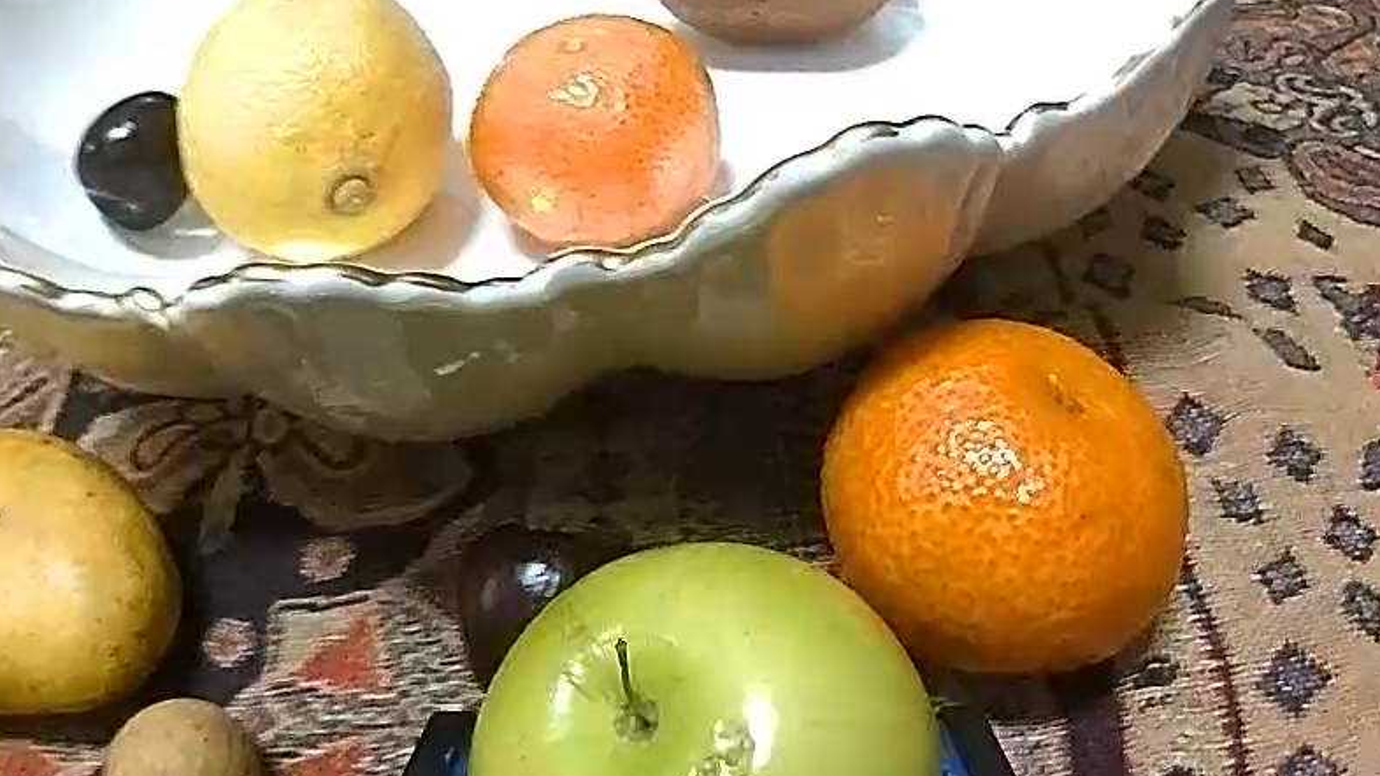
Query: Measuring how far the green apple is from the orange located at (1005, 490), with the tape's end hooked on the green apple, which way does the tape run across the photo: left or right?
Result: right
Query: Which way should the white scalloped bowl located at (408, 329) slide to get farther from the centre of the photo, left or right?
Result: left
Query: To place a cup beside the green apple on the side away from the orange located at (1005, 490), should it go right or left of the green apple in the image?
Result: left
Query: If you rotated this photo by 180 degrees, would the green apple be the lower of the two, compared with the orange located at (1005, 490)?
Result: no
